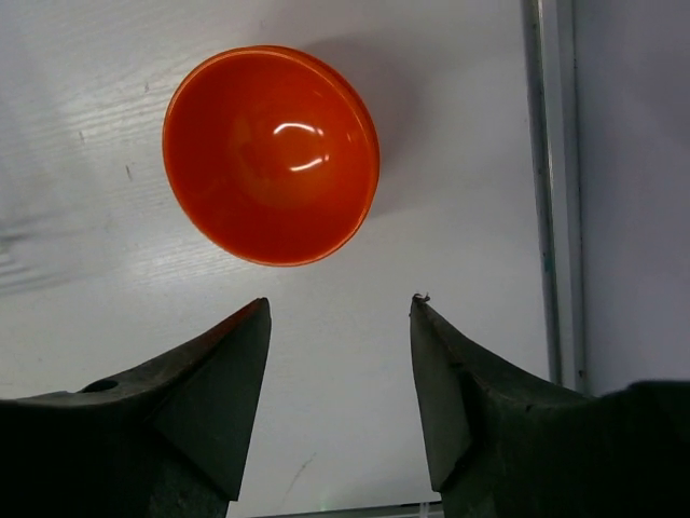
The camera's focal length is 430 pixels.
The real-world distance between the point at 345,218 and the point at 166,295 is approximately 18.1 centimeters.
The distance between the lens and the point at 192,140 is 22.5 centimeters.
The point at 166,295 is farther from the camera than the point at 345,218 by 9.7 centimeters.
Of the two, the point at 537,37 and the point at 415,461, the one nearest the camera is the point at 537,37.
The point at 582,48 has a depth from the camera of 23.9 centimeters.
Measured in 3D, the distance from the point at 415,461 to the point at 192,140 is 33.8 centimeters.
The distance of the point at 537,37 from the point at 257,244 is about 20.0 centimeters.
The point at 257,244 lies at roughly 24.4 centimeters from the camera.
